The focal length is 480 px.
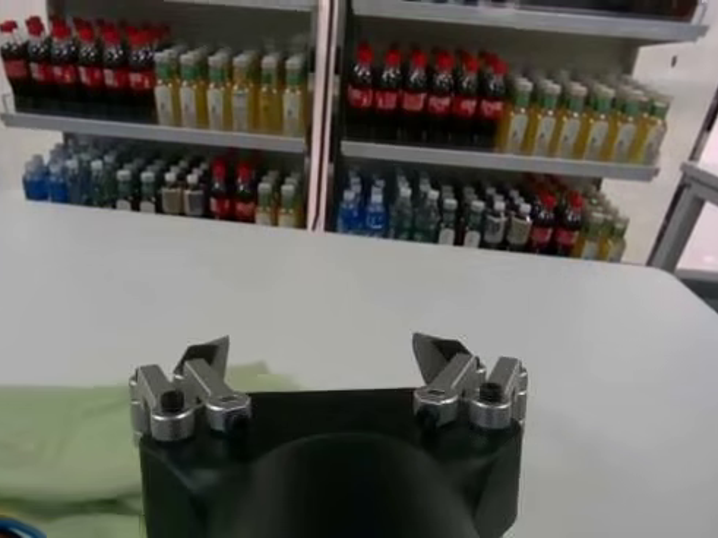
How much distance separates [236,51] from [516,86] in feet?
2.652

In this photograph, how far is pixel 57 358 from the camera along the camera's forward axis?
352 mm

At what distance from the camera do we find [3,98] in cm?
133.2

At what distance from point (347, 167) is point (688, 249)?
1597 mm

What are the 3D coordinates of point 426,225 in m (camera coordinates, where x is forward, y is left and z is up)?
(1.456, -0.200, 0.130)

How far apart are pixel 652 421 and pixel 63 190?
159.5 centimetres

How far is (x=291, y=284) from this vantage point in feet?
1.588

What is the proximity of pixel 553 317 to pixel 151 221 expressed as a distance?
46.8cm

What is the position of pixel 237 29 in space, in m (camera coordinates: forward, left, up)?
(1.506, 0.389, 0.764)

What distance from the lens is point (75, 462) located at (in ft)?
0.914

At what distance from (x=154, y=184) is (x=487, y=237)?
1.026 metres

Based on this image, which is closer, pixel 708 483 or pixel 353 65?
pixel 708 483

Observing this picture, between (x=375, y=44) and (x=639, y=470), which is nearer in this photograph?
(x=639, y=470)

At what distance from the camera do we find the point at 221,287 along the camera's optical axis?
0.465 m

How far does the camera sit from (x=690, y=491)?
0.319 m

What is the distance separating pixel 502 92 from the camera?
1311 millimetres

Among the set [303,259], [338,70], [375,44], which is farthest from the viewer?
[375,44]

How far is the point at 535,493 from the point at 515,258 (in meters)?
0.332

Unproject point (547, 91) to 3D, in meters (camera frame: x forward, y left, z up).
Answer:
(1.293, -0.498, 0.470)

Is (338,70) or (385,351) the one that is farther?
(338,70)

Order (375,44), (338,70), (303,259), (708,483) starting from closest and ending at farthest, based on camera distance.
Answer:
(708,483) < (303,259) < (338,70) < (375,44)

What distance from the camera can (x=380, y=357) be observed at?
1.321 feet

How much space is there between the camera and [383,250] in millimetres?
568
